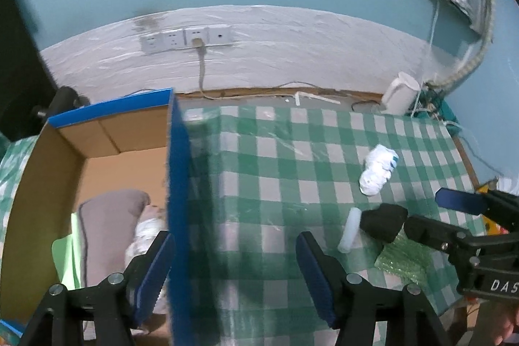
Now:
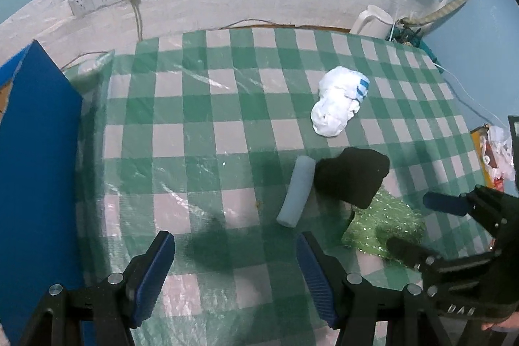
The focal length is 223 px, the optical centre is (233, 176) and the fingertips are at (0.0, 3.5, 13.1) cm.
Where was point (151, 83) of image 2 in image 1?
[254, 144]
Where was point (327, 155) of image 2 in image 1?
[367, 208]
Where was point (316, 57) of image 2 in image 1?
[363, 135]
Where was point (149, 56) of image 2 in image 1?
[249, 121]
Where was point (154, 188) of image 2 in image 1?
[262, 221]
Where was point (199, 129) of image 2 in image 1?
[289, 184]
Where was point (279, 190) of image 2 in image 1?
[338, 229]
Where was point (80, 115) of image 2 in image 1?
[191, 156]
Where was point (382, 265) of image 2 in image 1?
[400, 282]
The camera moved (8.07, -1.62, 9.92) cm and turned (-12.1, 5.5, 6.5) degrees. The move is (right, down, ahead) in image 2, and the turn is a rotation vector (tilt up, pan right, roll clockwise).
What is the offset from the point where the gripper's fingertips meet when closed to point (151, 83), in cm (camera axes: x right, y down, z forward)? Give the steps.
In image 1: (254, 144)
Lens distortion: too large to triangulate
Depth by eye ≈ 21.8 cm
Right of the camera ≈ -9.0 cm
Down from the camera ≈ -10.2 cm
From the fingertips = (right, down, depth) - fingertips = (-9.0, -10.2, 21.8) - (0.0, 3.5, 13.1) = (-9.0, -13.7, 8.7) cm
If I closed now, would that point be between the fingertips? no
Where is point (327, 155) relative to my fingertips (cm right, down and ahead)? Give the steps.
In image 1: (367, 208)
Lens distortion: too large to triangulate
Depth by eye ≈ 22.1 cm
Right of the camera ≈ 9.9 cm
Down from the camera ≈ -2.1 cm
From the fingertips = (right, down, depth) - fingertips = (9.9, -2.1, 22.1) - (0.0, 3.5, 13.1) = (9.9, -5.6, 9.0) cm
If I closed now, would that point be between the fingertips? no
